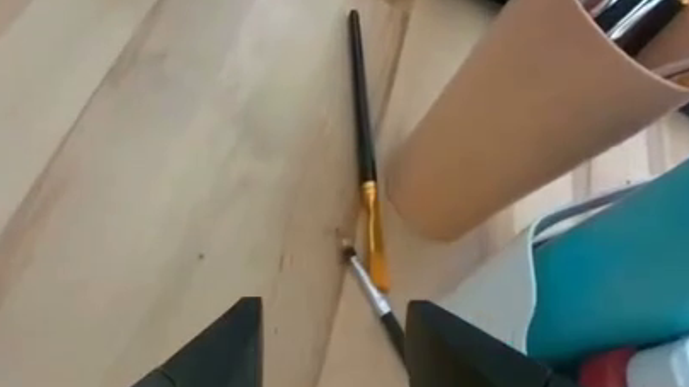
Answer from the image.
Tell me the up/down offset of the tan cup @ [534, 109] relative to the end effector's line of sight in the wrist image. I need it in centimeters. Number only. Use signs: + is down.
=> -3.7
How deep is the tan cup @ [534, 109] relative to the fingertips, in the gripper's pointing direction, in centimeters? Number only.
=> 12.2
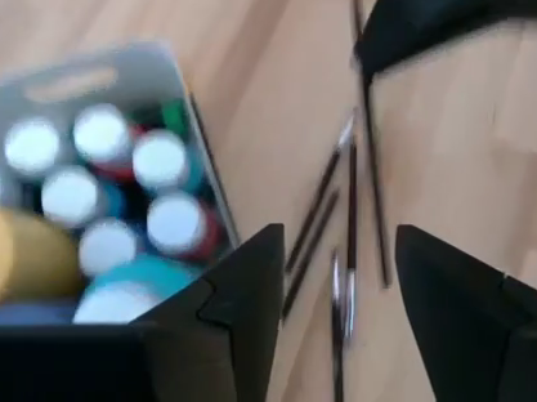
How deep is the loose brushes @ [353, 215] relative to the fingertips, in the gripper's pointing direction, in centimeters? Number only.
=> 19.2
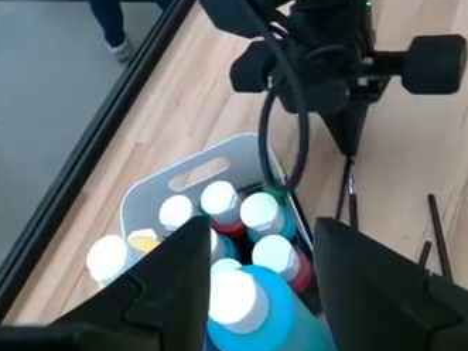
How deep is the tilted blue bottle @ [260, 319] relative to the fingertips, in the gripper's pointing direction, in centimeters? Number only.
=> 8.8
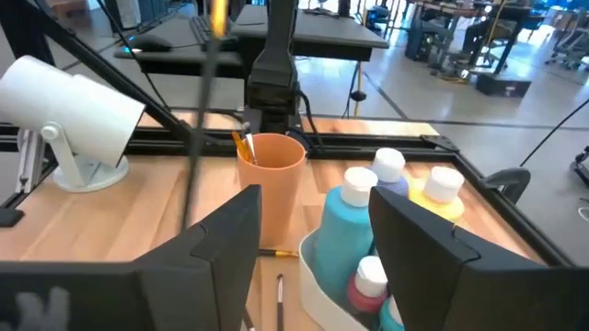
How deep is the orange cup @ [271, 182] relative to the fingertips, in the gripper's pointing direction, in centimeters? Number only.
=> 19.6
